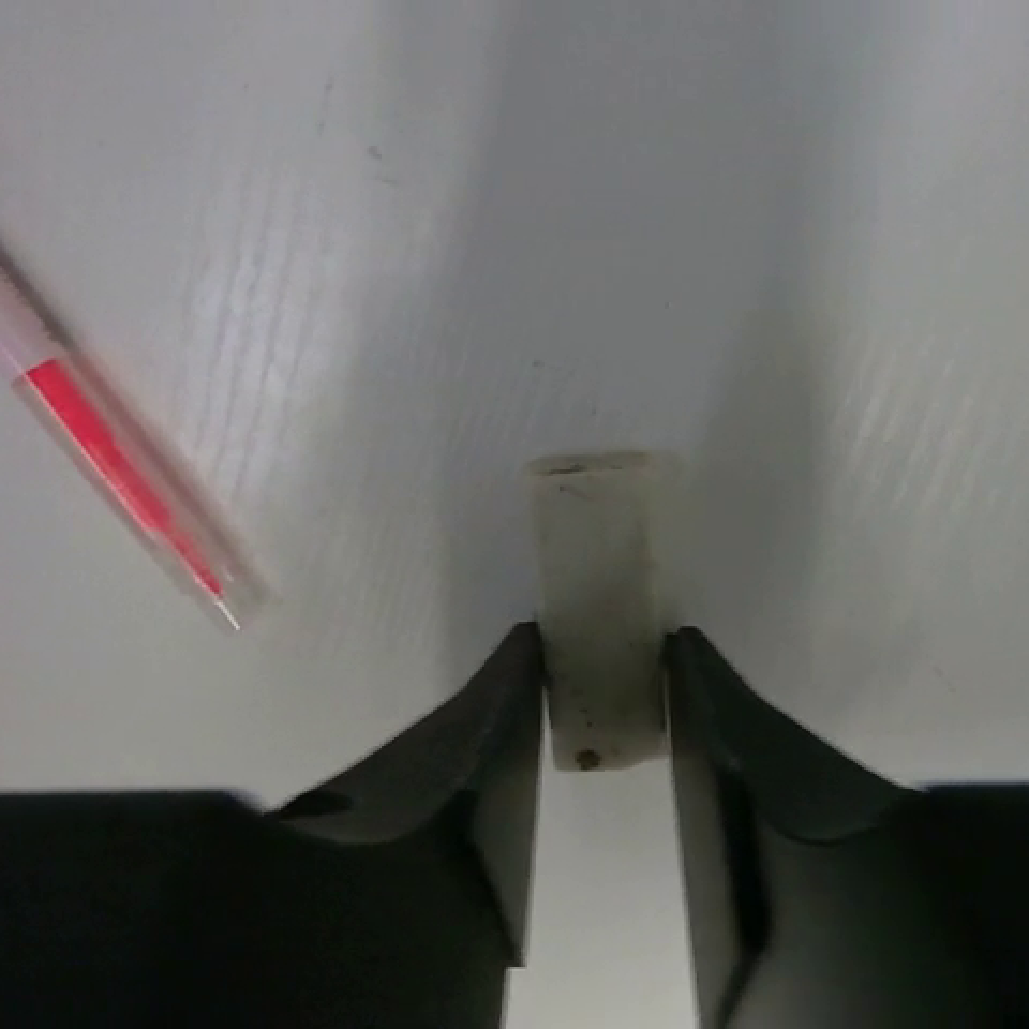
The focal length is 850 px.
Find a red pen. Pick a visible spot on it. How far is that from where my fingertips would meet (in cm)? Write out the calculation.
Where the fingertips would meet: at (604, 647), depth ~ 14.9 cm
Red pen: at (93, 427), depth ~ 13.8 cm
Ahead = object depth - fingertip depth = 13.8 - 14.9 = -1.1 cm
Right of the fingertips ~ -8.5 cm
Down from the fingertips ~ -3.8 cm
Distance = sqrt(ahead**2 + right**2 + down**2) = sqrt((-1.1)**2 + (-8.5)**2 + (-3.8)**2) = 9.4 cm
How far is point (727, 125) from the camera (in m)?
0.123
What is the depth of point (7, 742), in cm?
16.1
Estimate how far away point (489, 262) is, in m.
0.130
